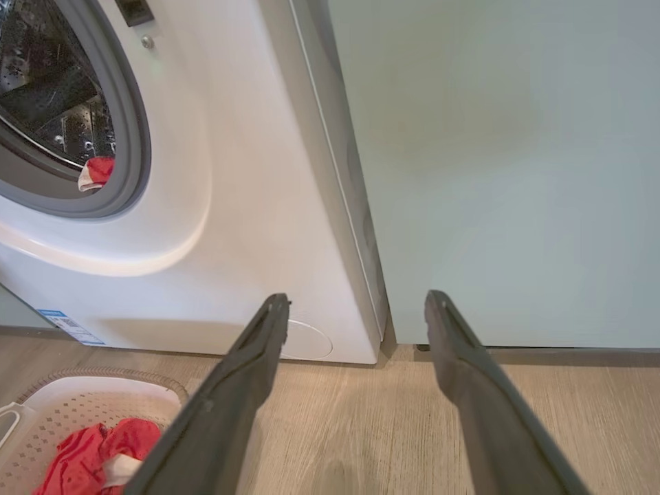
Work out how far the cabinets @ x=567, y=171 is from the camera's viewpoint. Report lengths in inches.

Close to 9.3 in.

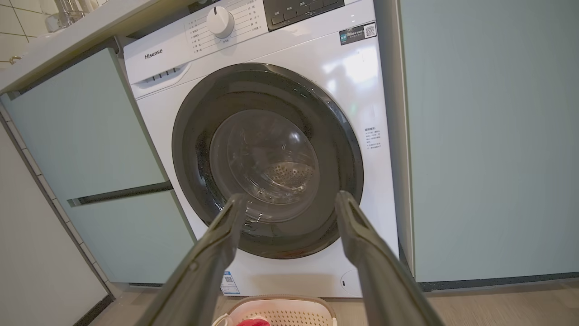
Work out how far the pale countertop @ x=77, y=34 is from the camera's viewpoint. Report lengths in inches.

Close to 21.4 in.

